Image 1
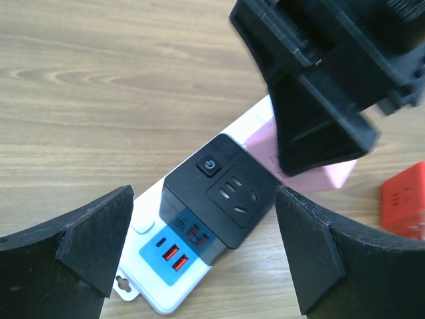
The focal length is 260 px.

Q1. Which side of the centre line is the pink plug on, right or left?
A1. Right.

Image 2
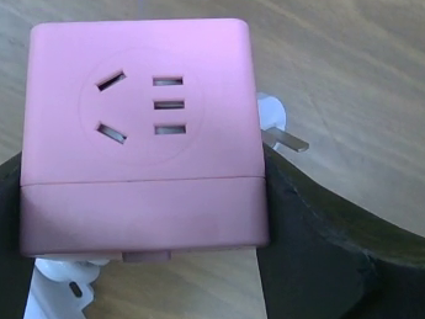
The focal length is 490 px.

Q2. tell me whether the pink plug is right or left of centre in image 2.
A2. Left.

